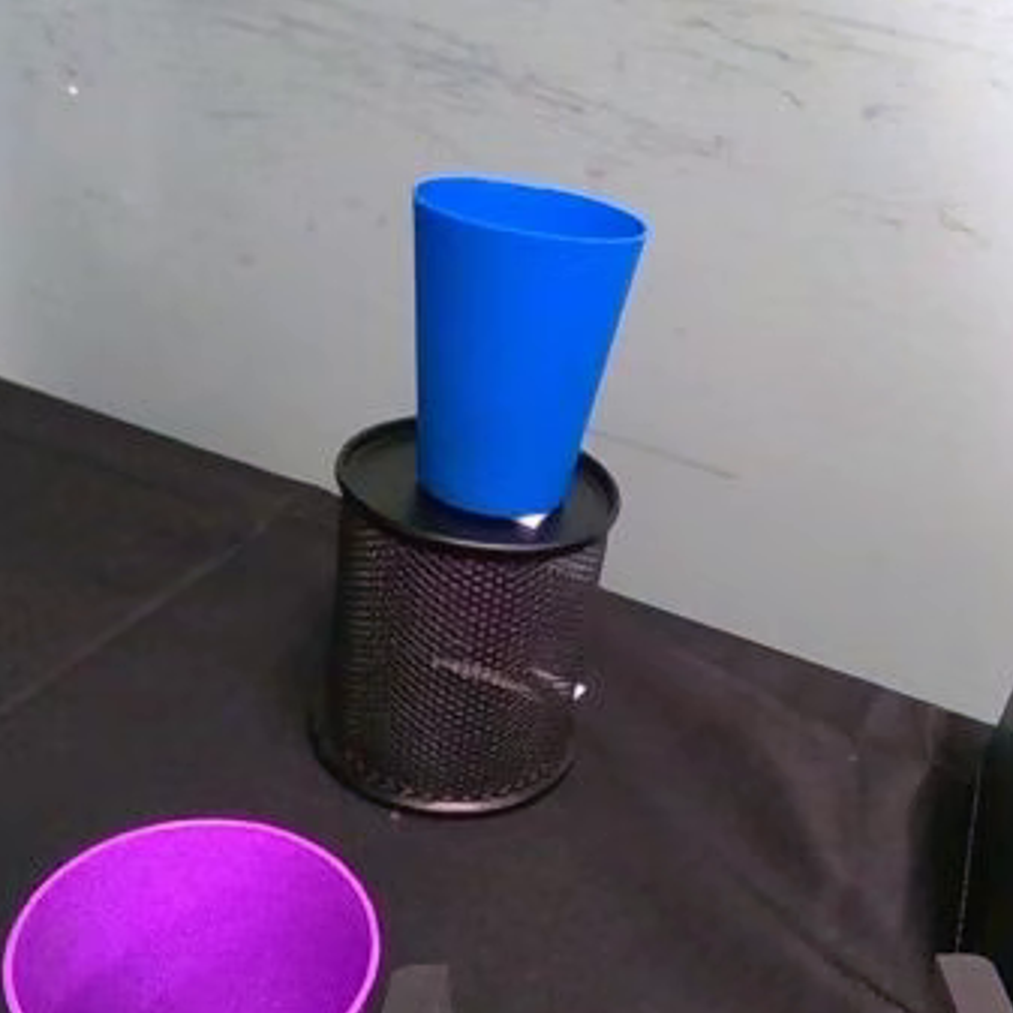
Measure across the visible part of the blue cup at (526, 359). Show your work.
Actual size ≈ 5.2 cm
Edges: (416, 342), (606, 372)
Apparent size = √((606 - 416)² + (372 - 342)²) = 192 px
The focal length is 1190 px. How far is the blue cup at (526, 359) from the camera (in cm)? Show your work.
Distance = focal length · actual size / apparent size = 1190 · 5.2 / 192 = 32.2 cm
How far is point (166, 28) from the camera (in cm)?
77.1
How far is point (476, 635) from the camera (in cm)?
33.6
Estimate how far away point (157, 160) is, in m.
0.818
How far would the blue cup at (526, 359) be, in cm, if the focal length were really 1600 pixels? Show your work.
Distance = focal length · actual size / apparent size = 1600 · 5.2 / 192 = 43.3 cm
